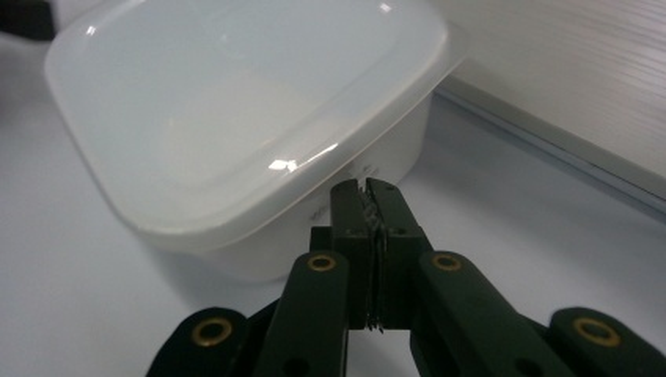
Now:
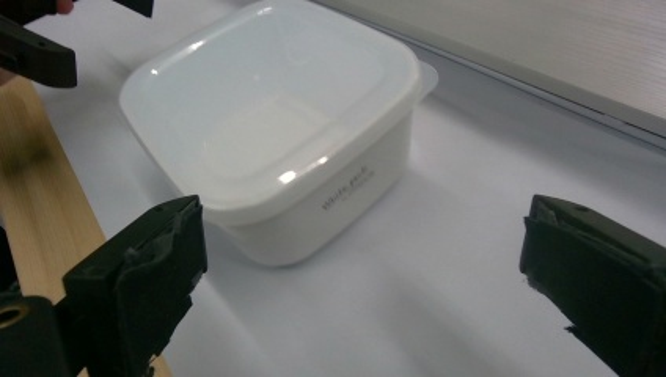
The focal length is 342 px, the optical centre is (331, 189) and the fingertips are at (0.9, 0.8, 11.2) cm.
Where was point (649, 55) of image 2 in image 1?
[625, 68]
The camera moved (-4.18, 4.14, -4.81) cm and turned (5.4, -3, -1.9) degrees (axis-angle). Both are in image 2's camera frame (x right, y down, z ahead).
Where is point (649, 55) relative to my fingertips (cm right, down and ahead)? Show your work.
Same point in image 1: (625, 68)
Lens distortion: small
Without the rotation = (625, 68) rotated by (-5.4, 3, 1.9) degrees = (652, 109)
Disparity in y = 109 − 55 = 54 px
Pixels from centre = 109 − 189 = -80 px
Depth = (focal length × move down − pixels from centre × move ahead) ÷ disparity = (342 × 4.14 − (-80) × (-4.81)) ÷ 54 = (1415.88 − 384.8) ÷ 54 = 1031.08 ÷ 54 = 19.1 cm
Right of the camera ≈ 17.9 cm
Down from the camera ≈ -7.5 cm
Offset = (right, down, depth) − fingertips = (17.9, -7.5, 19.1) − (0.9, 0.8, 11.2) = (17.0, -8.3, 7.9) cm
Between the fingers? no
